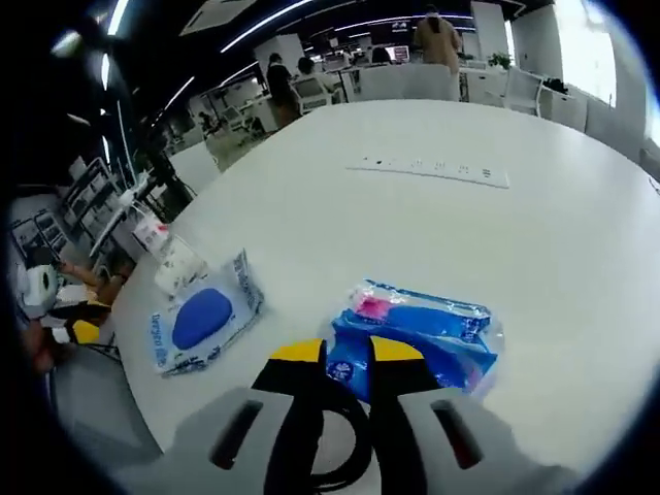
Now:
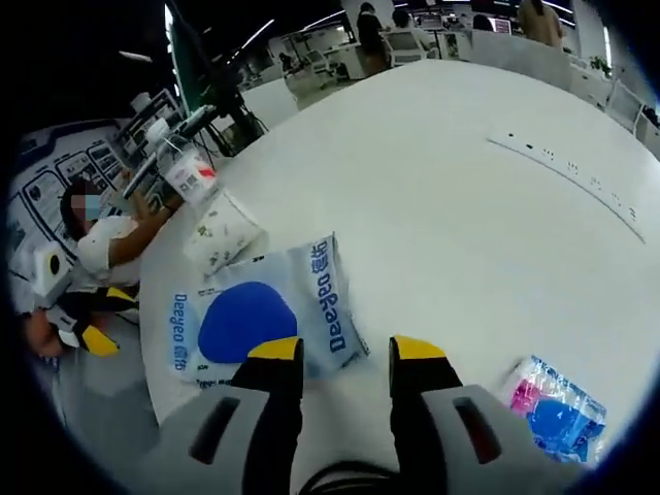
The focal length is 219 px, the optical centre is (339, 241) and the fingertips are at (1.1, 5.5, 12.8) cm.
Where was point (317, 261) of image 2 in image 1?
[237, 266]
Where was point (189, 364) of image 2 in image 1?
[168, 359]
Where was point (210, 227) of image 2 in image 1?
[172, 261]
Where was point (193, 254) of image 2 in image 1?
[162, 281]
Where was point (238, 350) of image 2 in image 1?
[199, 334]
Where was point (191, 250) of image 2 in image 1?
[160, 279]
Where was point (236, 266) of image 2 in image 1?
[191, 285]
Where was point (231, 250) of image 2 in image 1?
[186, 276]
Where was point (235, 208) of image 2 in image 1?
[186, 247]
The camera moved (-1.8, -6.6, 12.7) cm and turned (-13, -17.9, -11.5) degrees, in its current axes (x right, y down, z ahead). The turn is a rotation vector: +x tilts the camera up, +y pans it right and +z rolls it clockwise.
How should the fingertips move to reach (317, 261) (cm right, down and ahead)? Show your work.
In image 1: (237, 266)
Lens distortion: small
Corrected for the turn = (237, 266) rotated by (13, 17.9, 11.5) degrees = (313, 203)
Disparity in y = 203 - 261 = -58 px
Pixels from centre = 203 - 241 = -38 px
Depth = (focal length * move down - pixels from centre * move ahead) / disparity = (219 * (-6.6) - (-38) * 12.7) / (-58) = (-1445.4 - (-482.6)) / (-58) = -962.8 / (-58) = 16.6 cm
Right of the camera = (x - centre x) * depth / focal length = (317 - 339) * 16.6 / 219 = -1.7 cm
Down from the camera = (y - centre y) * depth / focal length = (261 - 241) * 16.6 / 219 = 1.5 cm
Offset = (right, down, depth) - fingertips = (-1.7, 1.5, 16.6) - (1.1, 5.5, 12.8) = (-2.8, -4.0, 3.8) cm
Between the fingers? no
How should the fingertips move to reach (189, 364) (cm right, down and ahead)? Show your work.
In image 1: (168, 359)
Lens distortion: too large to triangulate
Estimated depth: about 15.2 cm
Right of the camera: about -14.9 cm
Down from the camera: about 12.2 cm
Offset = (right, down, depth) - fingertips = (-14.9, 12.2, 15.2) - (1.1, 5.5, 12.8) = (-16.0, 6.7, 2.4) cm
Between the fingers? no
